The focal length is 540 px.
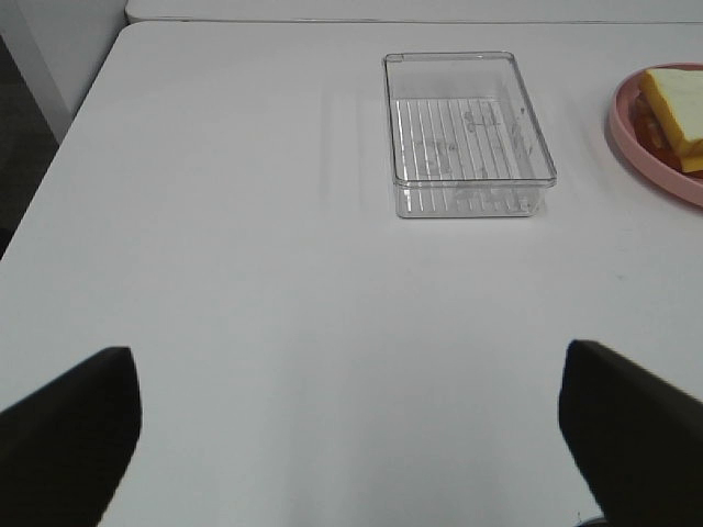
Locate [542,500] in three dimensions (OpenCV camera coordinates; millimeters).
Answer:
(116, 157, 330)

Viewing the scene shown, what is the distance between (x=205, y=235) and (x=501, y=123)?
0.317 metres

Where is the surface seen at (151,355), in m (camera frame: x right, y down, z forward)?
(-0.142, 0.083, 0.391)

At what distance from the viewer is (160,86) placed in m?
0.601

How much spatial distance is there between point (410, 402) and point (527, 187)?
203 millimetres

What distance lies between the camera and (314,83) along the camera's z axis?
606mm

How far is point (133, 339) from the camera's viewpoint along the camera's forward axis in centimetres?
39.9

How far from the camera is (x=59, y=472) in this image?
0.296 ft

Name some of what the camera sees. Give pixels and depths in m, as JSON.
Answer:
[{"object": "sandwich", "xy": [676, 104], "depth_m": 0.510}]

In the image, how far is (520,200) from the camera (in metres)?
0.464

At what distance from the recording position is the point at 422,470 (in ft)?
1.115

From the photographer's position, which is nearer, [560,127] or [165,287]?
[165,287]

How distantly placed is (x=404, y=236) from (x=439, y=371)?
0.127m

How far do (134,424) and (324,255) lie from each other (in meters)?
0.335

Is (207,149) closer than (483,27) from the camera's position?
Yes

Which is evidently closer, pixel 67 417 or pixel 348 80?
pixel 67 417

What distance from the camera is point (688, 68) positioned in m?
0.573

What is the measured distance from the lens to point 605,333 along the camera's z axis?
0.405 meters
